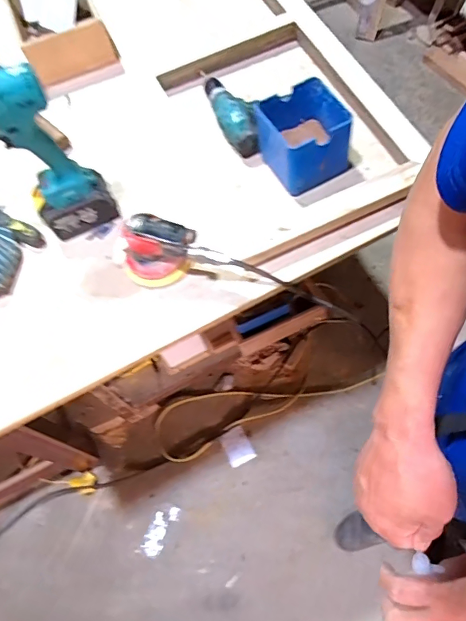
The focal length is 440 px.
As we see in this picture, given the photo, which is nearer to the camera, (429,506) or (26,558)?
(429,506)

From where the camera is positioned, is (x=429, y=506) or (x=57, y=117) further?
(x=57, y=117)

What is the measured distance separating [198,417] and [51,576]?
63.0 cm

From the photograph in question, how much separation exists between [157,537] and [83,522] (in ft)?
0.77

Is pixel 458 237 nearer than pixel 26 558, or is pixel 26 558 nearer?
pixel 458 237

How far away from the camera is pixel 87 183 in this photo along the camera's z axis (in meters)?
0.78

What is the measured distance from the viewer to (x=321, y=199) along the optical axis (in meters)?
0.80

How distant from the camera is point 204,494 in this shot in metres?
1.31

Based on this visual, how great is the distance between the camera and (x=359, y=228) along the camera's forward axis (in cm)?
75.1

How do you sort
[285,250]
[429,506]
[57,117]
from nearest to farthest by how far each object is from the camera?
1. [429,506]
2. [285,250]
3. [57,117]

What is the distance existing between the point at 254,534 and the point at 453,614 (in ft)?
3.29

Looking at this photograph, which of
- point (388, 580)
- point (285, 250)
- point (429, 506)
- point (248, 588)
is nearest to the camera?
point (429, 506)

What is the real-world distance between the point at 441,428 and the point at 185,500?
1.09 m

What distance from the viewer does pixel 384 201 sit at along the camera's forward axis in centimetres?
72.8

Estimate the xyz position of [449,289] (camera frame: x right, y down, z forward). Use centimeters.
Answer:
(16.7, -1.3, 32.6)

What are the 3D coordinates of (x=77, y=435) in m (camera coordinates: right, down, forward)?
(-0.457, 0.388, 1.328)

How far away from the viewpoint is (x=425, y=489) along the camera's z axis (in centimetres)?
30.8

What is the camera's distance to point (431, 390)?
0.32 m

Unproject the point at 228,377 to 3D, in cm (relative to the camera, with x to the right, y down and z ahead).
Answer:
(-0.4, 24.3, 148.3)

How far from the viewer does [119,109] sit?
0.97 m

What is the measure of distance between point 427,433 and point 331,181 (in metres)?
0.57

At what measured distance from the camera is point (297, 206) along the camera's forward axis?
0.81m

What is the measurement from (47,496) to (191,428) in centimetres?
48.3
